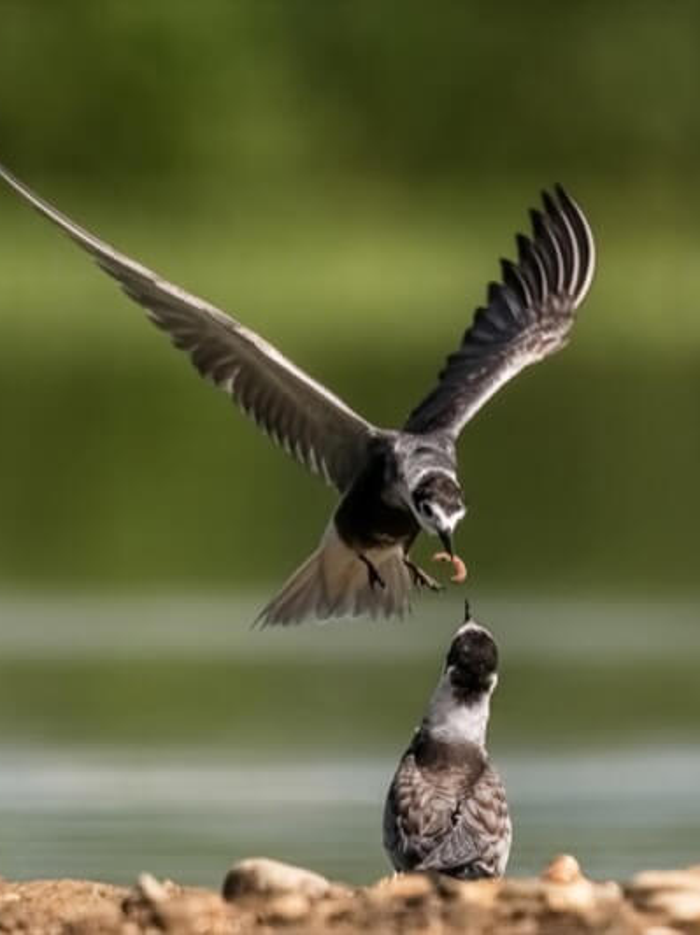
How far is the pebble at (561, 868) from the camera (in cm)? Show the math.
Edge pixels: (542, 874), (585, 875)
Physical size ≈ 10.8 cm
Size in pixels = √((585 − 542)² + (875 − 874)²) = 43 px
Focal length ≈ 4680 px
Distance = focal length × physical size / size in pixels = 4680 × 10.8 / 43 = 1175.4 cm
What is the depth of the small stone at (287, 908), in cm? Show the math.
Edge pixels: (264, 912), (312, 905)
Physical size ≈ 11.6 cm
Size in pixels = √((312 − 264)² + (912 − 905)²) = 49 px
Distance = focal length × physical size / size in pixels = 4680 × 11.6 / 49 = 1107.9 cm
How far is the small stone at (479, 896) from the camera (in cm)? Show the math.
Edge pixels: (452, 900), (498, 902)
Physical size ≈ 10.8 cm
Size in pixels = √((498 − 452)² + (902 − 900)²) = 46 px
Distance = focal length × physical size / size in pixels = 4680 × 10.8 / 46 = 1098.8 cm
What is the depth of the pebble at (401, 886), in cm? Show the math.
Edge pixels: (371, 889), (432, 886)
Physical size ≈ 14.8 cm
Size in pixels = √((432 − 371)² + (889 − 886)²) = 61 px
Distance = focal length × physical size / size in pixels = 4680 × 14.8 / 61 = 1135.5 cm
